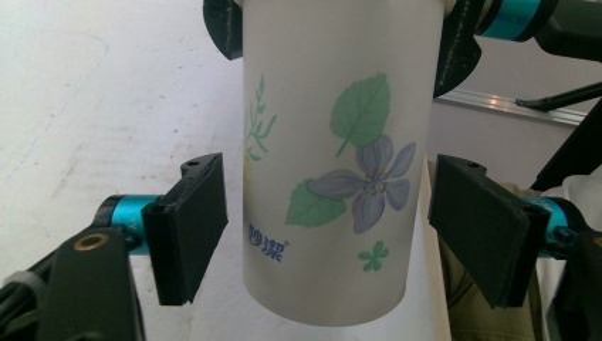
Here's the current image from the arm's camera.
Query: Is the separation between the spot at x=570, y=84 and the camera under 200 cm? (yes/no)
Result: yes
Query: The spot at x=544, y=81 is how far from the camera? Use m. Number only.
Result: 1.244
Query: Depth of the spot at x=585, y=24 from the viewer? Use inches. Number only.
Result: 11.0
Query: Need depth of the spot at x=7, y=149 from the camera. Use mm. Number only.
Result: 236
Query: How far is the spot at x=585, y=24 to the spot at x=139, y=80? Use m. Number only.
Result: 0.412
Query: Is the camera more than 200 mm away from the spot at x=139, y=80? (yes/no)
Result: yes
